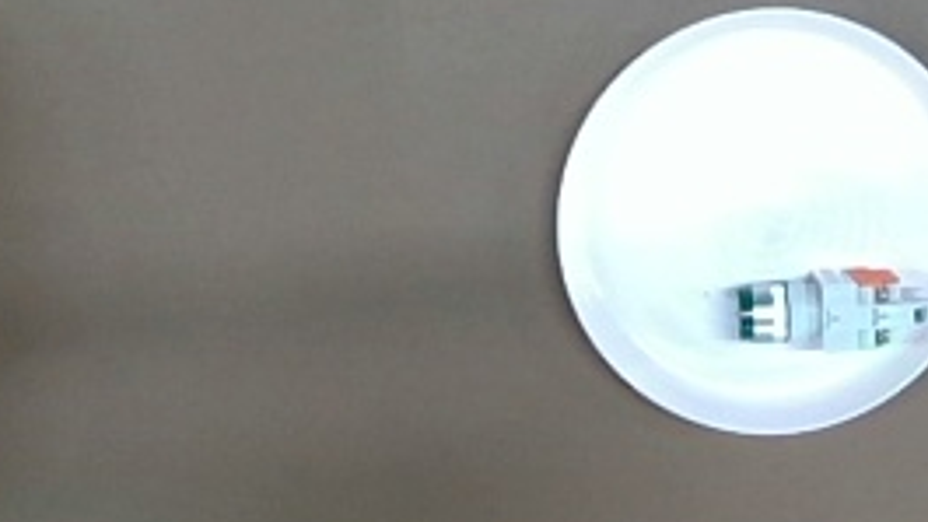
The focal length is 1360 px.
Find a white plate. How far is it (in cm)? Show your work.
Position in the image: (779, 145)
Edge pixels: (676, 412), (867, 30)
Size in the image = sqrt((867 - 676)^2 + (412 - 30)^2) = 427 px
Actual size ≈ 18.5 cm
Distance from the camera = focal length * actual size / size in the image = 1360 * 18.5 / 427 = 58.9 cm
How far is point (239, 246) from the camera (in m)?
0.610
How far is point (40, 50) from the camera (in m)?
0.598
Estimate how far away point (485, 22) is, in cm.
59.0
